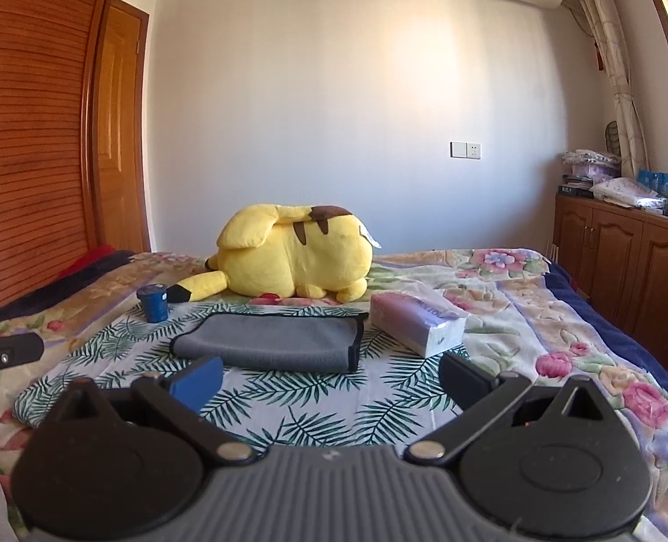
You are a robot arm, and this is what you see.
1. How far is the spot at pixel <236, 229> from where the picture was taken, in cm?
71.2 centimeters
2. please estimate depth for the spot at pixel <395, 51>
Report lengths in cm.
142.7 centimeters
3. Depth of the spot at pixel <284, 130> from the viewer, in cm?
161.5 centimeters
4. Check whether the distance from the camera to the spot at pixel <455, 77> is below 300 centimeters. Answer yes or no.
Yes
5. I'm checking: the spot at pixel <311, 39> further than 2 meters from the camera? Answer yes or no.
No
